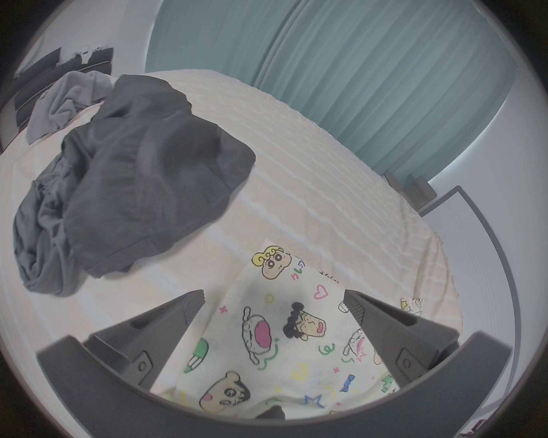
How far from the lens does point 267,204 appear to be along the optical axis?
0.244 meters

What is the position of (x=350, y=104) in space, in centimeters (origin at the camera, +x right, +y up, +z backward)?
(58.2, 87.3, -87.0)

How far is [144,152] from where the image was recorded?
10.6 cm

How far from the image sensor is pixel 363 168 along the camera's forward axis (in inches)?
29.14

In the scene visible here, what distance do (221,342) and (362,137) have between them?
1.429 meters

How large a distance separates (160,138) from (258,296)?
0.199 m

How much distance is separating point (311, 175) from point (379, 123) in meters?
1.088

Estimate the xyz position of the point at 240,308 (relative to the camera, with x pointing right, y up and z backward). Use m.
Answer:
(-0.034, -0.092, -0.138)

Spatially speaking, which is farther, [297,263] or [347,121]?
[347,121]

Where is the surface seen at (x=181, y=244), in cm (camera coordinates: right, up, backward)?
(-10.5, -2.9, -15.2)

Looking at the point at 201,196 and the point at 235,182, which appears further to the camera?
the point at 235,182

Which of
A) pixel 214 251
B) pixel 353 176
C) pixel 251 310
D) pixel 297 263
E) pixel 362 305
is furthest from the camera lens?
pixel 353 176

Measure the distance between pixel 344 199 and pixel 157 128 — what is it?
0.419 meters

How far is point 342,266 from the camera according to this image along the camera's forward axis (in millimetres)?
242

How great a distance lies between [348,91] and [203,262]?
1.350 metres

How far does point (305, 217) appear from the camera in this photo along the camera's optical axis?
0.269m

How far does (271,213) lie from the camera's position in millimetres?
238

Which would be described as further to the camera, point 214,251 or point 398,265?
point 398,265

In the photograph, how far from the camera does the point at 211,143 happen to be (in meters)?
0.192

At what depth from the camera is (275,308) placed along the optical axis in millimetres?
154

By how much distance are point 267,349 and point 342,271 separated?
175 millimetres

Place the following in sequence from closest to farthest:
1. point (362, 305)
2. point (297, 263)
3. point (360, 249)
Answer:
point (362, 305) < point (297, 263) < point (360, 249)

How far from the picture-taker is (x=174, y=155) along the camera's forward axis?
0.436ft
